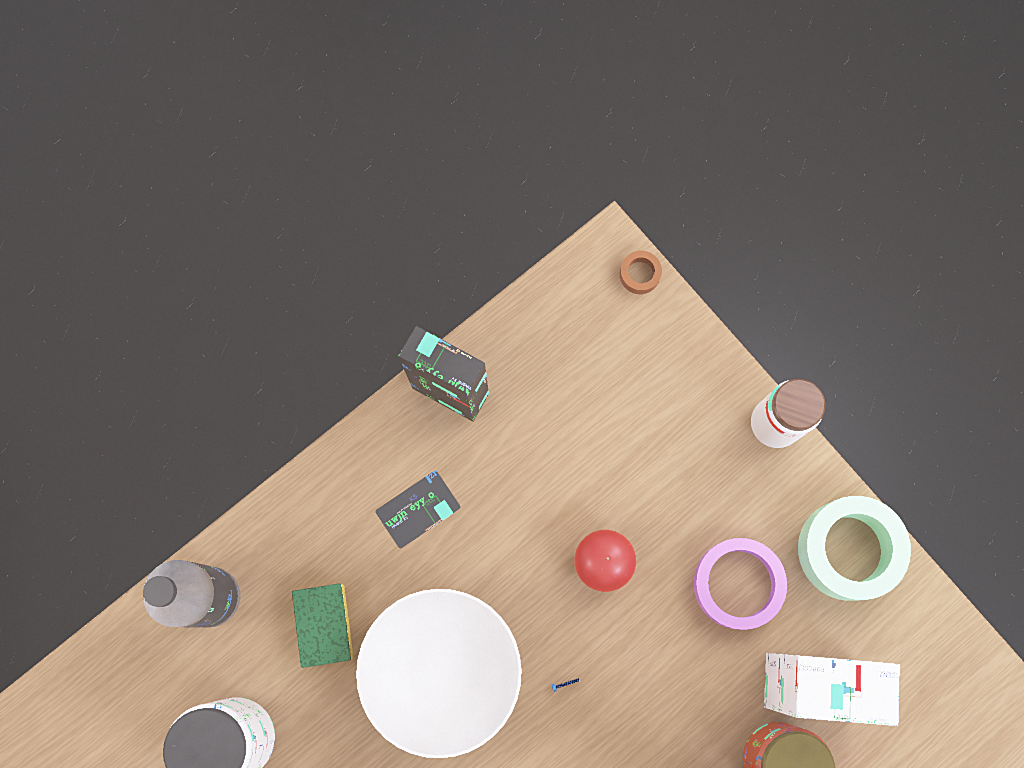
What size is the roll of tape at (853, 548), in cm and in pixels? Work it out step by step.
Real size ≈ 12.3 cm
Opposite edges: (798, 548), (910, 548)
Size in the image = 910 - 798 = 112 px
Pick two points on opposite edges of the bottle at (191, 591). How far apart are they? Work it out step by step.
Real size ≈ 6.5 cm
Opposite edges: (191, 562), (191, 626)
Size in the image = 626 - 562 = 64 px
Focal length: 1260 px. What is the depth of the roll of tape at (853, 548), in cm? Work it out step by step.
Distance = focal length · real size / size in the image = 1260 · 12.3 / 112 = 138.4 cm
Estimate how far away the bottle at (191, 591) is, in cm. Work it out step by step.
Distance = focal length · real size / size in the image = 1260 · 6.5 / 64 = 128.0 cm
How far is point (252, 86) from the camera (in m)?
2.579
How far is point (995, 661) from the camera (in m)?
1.431
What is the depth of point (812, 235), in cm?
251.1
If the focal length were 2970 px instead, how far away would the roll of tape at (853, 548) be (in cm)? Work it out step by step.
Distance = focal length · real size / size in the image = 2970 · 12.3 / 112 = 326.2 cm
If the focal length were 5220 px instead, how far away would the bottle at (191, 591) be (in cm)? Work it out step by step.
Distance = focal length · real size / size in the image = 5220 · 6.5 / 64 = 530.2 cm
